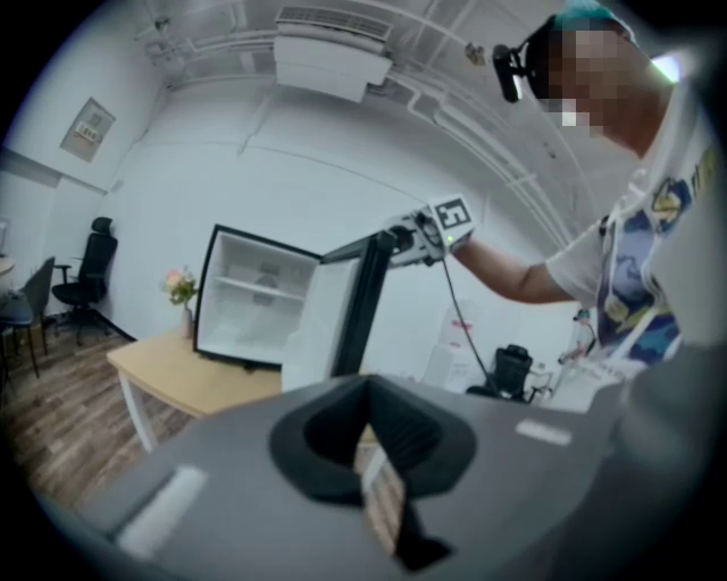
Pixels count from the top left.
<question>Work out how far the surface at (514, 354) is from the camera's viewpoint.</question>
<answer>1.72 m</answer>
<question>I need to know: is the surface at (268, 173) over 0.69 m from the camera?</question>
<answer>Yes</answer>
<question>I want to know how far the surface at (406, 331) is from the camera.</question>
<answer>1.51 m</answer>
<question>Estimate the true distance between the surface at (479, 168) and the surface at (268, 173).</question>
<answer>2.44 m</answer>
